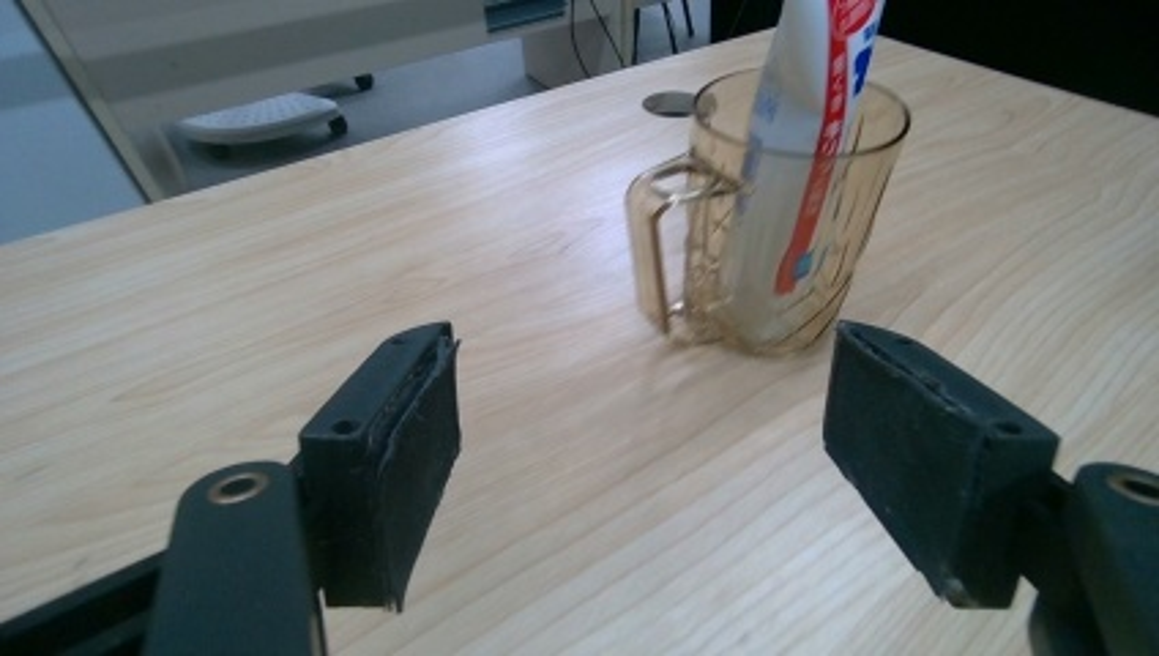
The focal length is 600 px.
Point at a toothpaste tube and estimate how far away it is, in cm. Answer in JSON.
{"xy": [815, 72], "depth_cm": 18.3}
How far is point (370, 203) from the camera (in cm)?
37.4
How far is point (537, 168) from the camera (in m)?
0.397
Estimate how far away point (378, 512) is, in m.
0.069
